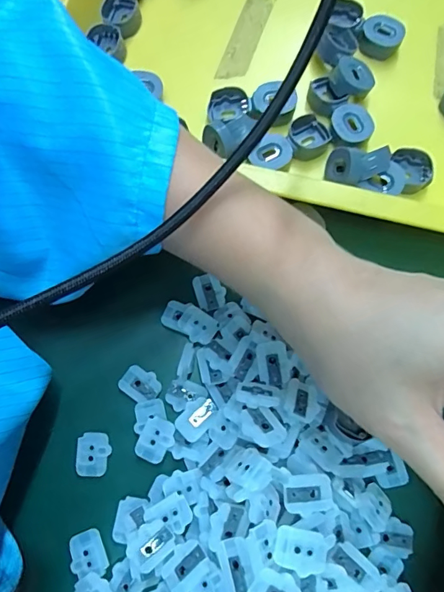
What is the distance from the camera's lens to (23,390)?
0.656ft

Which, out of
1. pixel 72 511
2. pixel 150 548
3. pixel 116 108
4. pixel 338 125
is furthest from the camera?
pixel 338 125

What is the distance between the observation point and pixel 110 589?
20.7 centimetres

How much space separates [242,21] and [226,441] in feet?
0.941

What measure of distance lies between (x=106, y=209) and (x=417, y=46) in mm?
261

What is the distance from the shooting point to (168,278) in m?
0.259

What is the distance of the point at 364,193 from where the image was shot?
0.241 metres

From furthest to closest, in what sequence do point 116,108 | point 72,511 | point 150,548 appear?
point 72,511
point 150,548
point 116,108

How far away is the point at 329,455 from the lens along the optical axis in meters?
0.213

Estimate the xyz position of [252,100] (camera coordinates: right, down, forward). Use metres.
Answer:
(0.020, -0.125, 0.278)

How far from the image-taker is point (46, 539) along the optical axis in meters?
0.221

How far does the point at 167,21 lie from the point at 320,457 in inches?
11.91

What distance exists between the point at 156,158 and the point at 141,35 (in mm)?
186

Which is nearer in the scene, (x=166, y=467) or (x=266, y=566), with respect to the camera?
(x=266, y=566)

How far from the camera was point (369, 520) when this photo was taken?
213 millimetres

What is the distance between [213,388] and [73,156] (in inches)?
5.24

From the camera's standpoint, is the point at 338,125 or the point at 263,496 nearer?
the point at 263,496

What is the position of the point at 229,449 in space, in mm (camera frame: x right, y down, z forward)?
(4, 77, 219)

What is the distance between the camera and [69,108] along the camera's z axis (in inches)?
7.05

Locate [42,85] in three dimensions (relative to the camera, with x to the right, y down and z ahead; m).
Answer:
(-0.075, -0.087, 0.180)

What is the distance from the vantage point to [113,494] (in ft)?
0.737

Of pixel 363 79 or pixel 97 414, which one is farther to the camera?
pixel 363 79

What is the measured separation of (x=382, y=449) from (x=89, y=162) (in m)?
0.196
